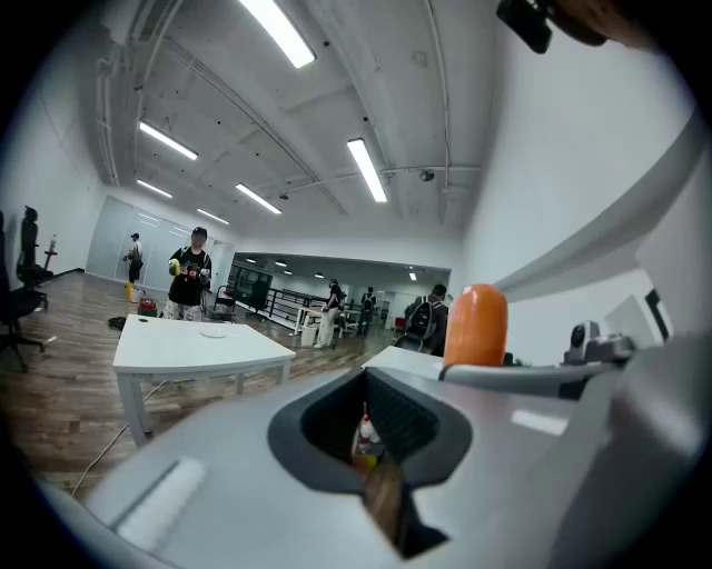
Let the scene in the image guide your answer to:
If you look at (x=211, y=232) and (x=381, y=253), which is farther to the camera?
(x=211, y=232)

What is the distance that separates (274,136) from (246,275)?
410.0 cm

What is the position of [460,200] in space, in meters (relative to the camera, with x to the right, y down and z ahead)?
(1.699, -1.401, 2.406)

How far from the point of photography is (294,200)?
3.827 m

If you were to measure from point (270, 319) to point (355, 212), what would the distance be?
12.104ft

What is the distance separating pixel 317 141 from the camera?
204.9 centimetres

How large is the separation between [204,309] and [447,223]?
5.784 meters

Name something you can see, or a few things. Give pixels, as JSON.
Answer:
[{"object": "carrot", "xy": [476, 326]}]

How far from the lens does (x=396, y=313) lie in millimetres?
4940

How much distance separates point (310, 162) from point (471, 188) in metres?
2.649

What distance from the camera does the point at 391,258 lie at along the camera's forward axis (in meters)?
3.461

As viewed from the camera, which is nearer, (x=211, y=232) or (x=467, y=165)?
(x=467, y=165)

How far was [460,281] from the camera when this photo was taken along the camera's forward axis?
9.334 feet

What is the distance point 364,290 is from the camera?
5.014m

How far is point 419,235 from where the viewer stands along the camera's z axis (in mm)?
3339

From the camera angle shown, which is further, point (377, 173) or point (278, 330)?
point (278, 330)

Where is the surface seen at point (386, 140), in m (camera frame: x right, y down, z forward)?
(0.362, -1.872, 1.785)

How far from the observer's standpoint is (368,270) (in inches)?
200.10
